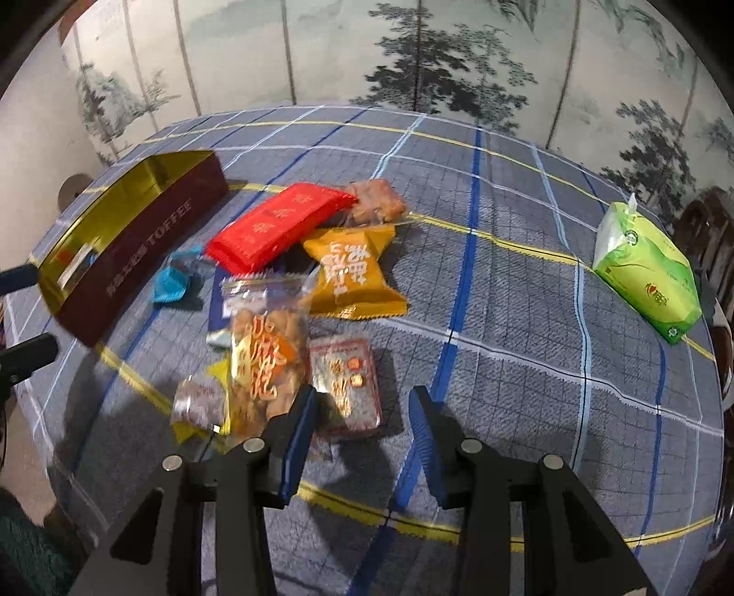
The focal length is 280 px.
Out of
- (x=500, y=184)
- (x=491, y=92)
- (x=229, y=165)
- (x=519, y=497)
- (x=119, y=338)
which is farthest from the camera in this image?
(x=491, y=92)

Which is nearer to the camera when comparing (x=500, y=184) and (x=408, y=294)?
(x=408, y=294)

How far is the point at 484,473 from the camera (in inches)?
2.45

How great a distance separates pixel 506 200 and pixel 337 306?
0.723 ft

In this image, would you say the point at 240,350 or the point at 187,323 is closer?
the point at 240,350

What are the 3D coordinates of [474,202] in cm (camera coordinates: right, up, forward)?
(10.9, 11.2, 24.3)

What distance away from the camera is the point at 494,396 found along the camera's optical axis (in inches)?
5.64

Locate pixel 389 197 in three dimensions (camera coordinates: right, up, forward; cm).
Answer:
(2.2, 9.4, 20.6)

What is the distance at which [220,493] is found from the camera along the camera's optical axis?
54 millimetres

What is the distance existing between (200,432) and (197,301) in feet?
0.318

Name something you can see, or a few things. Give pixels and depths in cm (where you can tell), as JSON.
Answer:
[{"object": "red-printed pouch", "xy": [346, 385], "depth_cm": 12.8}, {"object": "green tissue pack", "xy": [648, 270]}, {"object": "dark red outer wall", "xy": [152, 247], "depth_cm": 20.0}, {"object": "painted folding screen", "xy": [413, 54]}, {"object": "red packet", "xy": [280, 224], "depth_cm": 18.2}, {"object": "orange packet", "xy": [351, 275], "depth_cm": 16.0}]

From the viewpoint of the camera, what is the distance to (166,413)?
13.7 cm

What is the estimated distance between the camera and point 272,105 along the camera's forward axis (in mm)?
877

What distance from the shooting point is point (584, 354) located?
15.2 cm

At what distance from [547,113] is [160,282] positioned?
3.581ft

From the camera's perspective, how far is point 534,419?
0.438 ft

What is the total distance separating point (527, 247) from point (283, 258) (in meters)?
0.198

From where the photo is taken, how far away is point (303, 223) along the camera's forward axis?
184 mm
